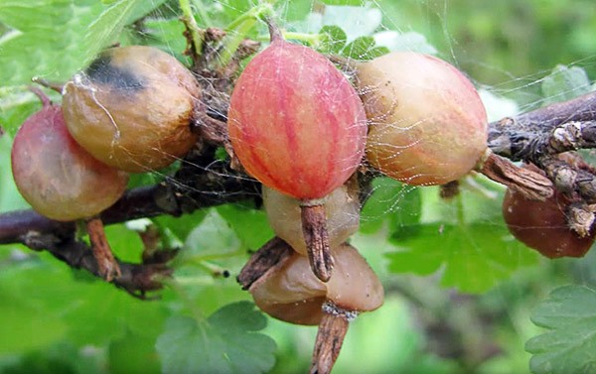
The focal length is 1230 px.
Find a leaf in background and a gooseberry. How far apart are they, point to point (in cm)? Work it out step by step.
Leaf in background: at (462, 255), depth ≈ 19.8 cm
Gooseberry: at (297, 131), depth ≈ 12.6 cm
Difference across the image ≈ 3.1 cm
Depth difference = 19.8 − 12.6 = 7.2 cm
Distance = √(difference across the image² + depth difference²) = √(3.1² + 7.2²) = 7.8 cm
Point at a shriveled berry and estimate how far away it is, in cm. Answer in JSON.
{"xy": [133, 108], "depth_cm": 14.0}
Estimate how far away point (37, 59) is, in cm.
16.5
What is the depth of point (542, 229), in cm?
15.5
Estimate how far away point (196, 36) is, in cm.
15.1
